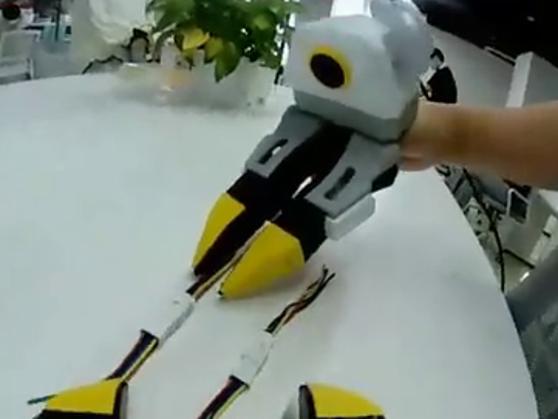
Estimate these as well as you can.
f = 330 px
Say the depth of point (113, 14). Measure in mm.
1115 millimetres.
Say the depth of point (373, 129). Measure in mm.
186 millimetres.
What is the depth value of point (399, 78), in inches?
6.3 inches.
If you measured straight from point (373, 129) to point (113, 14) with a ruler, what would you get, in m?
1.445 metres.
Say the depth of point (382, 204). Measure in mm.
399 millimetres.
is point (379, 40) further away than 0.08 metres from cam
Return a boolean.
True
